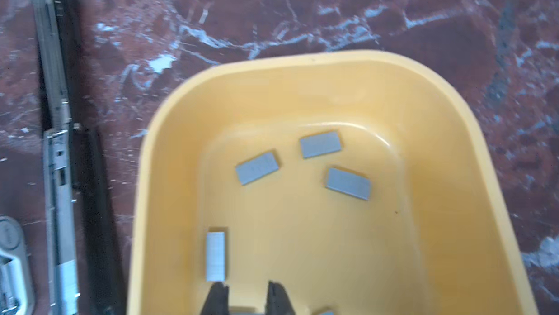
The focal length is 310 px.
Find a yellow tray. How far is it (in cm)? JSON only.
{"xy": [289, 64], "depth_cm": 16.4}
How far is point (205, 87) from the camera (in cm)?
17.1
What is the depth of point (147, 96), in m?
0.244
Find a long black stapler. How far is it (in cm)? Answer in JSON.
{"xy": [65, 187], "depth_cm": 19.8}
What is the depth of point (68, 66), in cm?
23.2
